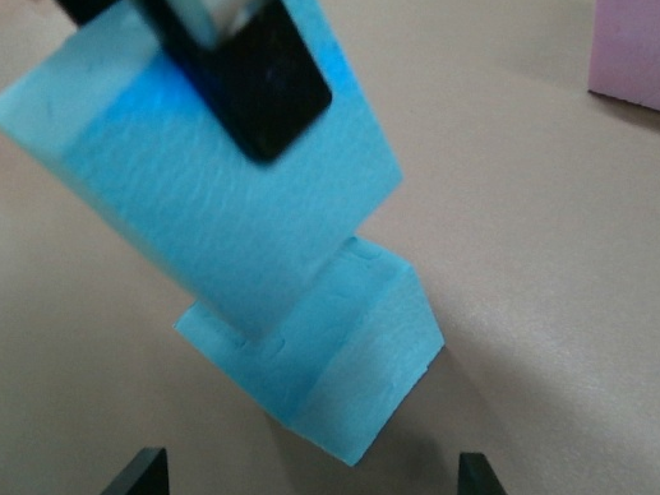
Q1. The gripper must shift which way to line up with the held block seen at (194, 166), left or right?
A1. left

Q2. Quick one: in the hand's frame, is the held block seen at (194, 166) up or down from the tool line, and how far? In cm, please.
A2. 8.9 cm up

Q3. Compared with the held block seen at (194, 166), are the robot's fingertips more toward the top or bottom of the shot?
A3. bottom

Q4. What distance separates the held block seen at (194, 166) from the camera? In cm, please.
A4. roughly 9.4 cm

